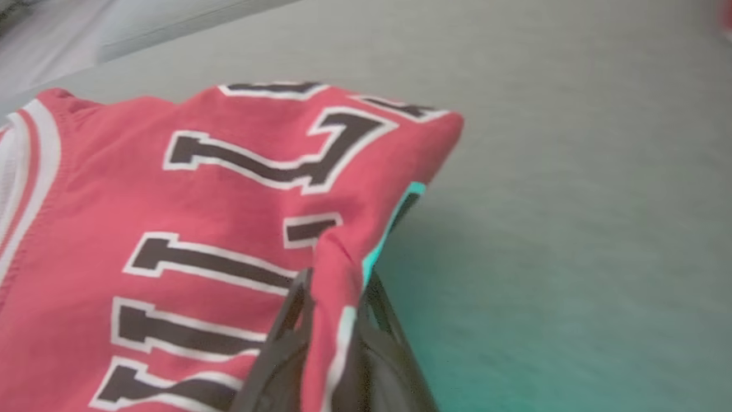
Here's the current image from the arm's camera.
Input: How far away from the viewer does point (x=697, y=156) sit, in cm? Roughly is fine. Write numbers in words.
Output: fourteen centimetres
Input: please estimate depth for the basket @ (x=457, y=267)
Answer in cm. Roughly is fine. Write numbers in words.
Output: no basket visible
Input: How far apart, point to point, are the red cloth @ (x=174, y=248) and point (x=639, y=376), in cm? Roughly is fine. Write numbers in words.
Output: twelve centimetres
